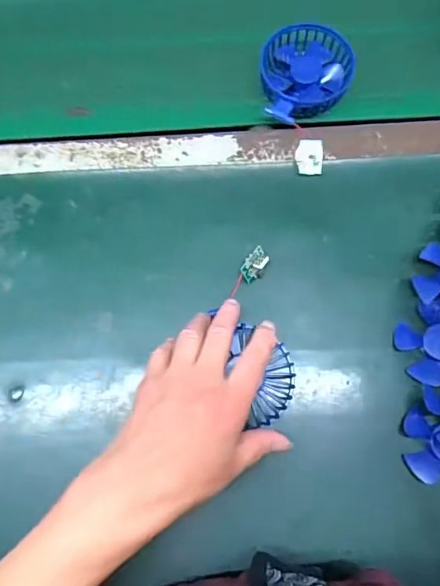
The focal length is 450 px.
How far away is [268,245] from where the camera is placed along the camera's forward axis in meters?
0.412

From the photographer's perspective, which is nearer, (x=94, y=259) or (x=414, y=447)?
(x=414, y=447)

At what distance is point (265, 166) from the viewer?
431mm

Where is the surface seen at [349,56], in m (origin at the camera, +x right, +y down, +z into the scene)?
(0.126, -0.231, 0.441)

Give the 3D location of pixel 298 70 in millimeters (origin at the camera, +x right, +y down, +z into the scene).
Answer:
(78, -222, 450)

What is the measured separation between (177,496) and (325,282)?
0.226 metres

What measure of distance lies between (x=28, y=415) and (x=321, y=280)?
11.01 inches

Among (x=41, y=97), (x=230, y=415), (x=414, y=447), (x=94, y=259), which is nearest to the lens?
(x=230, y=415)

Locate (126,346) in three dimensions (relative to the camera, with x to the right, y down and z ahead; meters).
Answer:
(-0.081, 0.046, 0.394)

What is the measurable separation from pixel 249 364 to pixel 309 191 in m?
0.193

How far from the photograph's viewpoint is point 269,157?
1.433ft

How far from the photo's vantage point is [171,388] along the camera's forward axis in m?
0.298

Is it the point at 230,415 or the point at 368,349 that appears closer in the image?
the point at 230,415

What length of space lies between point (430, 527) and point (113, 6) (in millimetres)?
943

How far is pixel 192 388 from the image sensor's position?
11.69 inches

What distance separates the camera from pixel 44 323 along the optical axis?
1.311 ft

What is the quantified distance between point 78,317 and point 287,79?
11.92 inches

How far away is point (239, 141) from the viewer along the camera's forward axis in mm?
441

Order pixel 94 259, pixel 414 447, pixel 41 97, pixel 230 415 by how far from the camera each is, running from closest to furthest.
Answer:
pixel 230 415
pixel 414 447
pixel 94 259
pixel 41 97

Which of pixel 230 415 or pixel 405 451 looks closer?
pixel 230 415

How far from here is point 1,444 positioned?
14.79 inches

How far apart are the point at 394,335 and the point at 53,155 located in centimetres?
36.0

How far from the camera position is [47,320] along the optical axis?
401 millimetres
